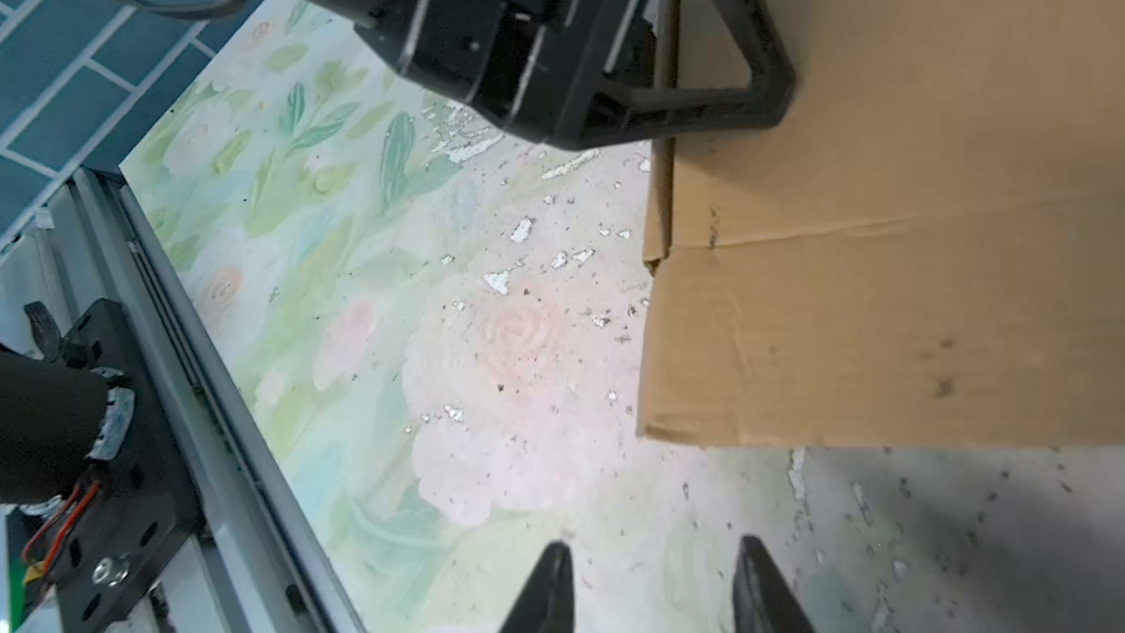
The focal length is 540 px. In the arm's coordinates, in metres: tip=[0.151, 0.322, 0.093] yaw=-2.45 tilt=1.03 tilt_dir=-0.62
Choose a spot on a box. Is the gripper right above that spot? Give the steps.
Box: pixel (1055, 229)
Spot straight below the gripper: (747, 572)
Offset right in the image ≈ 0.087 m
Offset up in the image ≈ 0.061 m
Image right, in the arm's axes = (cos(yaw), sin(yaw)) = (cos(-2.45), sin(-2.45)) = (-0.770, -0.638)
Image up, in the arm's axes = (-sin(yaw), cos(yaw)) = (0.638, -0.770)
Move = offset right * image right + offset up * image up = 0.087 * (-0.770, -0.638) + 0.061 * (0.638, -0.770) = (-0.028, -0.102) m
Goal = tip + move = (0.151, 0.322) + (-0.028, -0.102) = (0.123, 0.220) m
Length of the move = sqrt((-0.028)^2 + (-0.102)^2) = 0.106 m
Lined up (within 0.02 m)? 0.106 >= 0.02, so no
